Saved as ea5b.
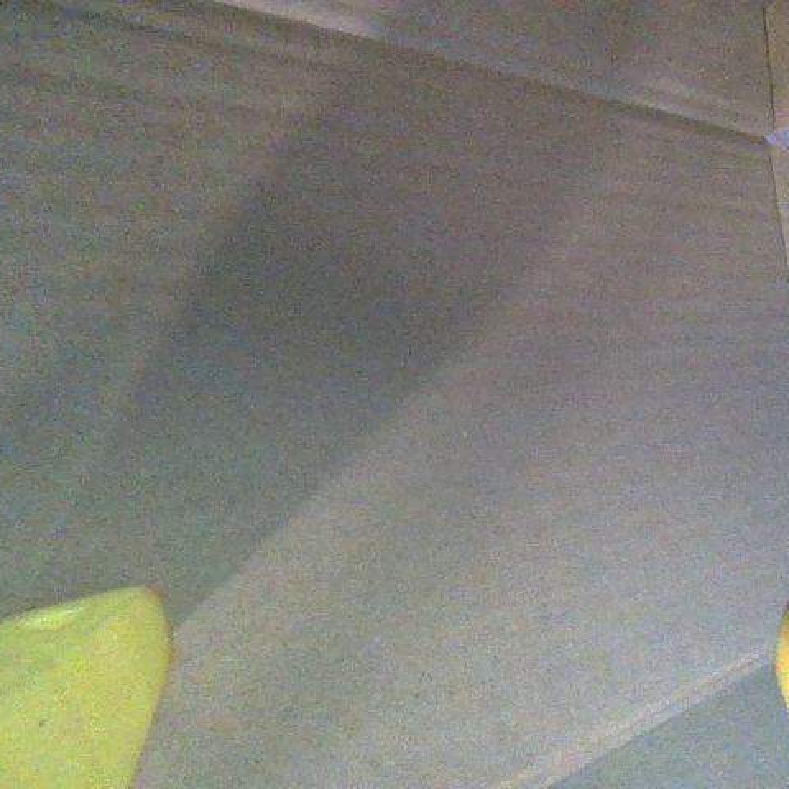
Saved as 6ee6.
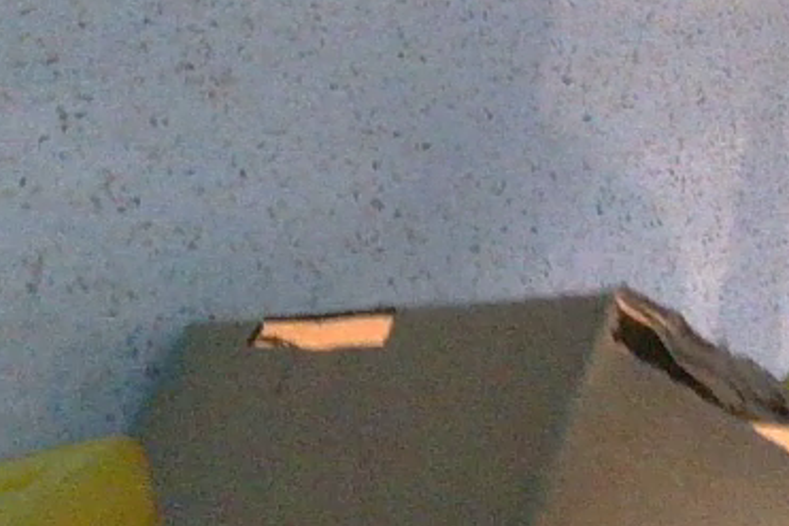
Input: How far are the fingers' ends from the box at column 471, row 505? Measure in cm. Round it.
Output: ~1 centimetre.
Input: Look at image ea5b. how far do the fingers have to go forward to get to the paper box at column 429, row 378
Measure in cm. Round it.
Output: ~5 centimetres.
